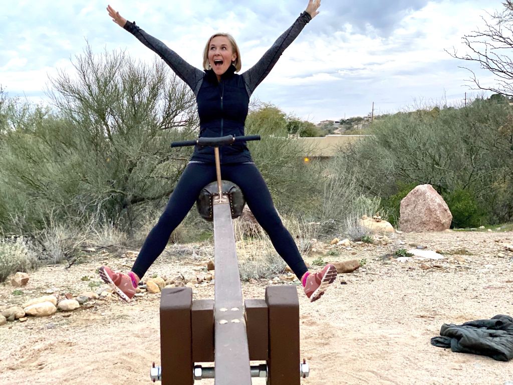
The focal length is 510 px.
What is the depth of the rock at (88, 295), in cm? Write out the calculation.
Opposite edges: (81, 293), (98, 297)
Real size ~ 17.9 cm
Size in pixels = sqrt((98 - 81)**2 + (297 - 293)**2) = 17 px
Depth = focal length * real size / size in pixels = 510 * 17.9 / 17 = 537.0 cm
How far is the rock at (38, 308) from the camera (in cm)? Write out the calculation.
Opposite edges: (25, 313), (56, 306)
Real size ~ 30.2 cm
Size in pixels = sqrt((56 - 25)**2 + (313 - 306)**2) = 32 px
Depth = focal length * real size / size in pixels = 510 * 30.2 / 32 = 481.3 cm
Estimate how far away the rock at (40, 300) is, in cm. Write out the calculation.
Opposite edges: (22, 304), (57, 302)
Real size ~ 34.9 cm
Size in pixels = sqrt((57 - 22)**2 + (304 - 302)**2) = 35 px
Depth = focal length * real size / size in pixels = 510 * 34.9 / 35 = 508.5 cm
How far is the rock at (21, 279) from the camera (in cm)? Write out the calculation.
Opposite edges: (11, 279), (29, 279)
Real size ~ 21.2 cm
Size in pixels = 29 - 11 = 18 px
Depth = focal length * real size / size in pixels = 510 * 21.2 / 18 = 600.7 cm
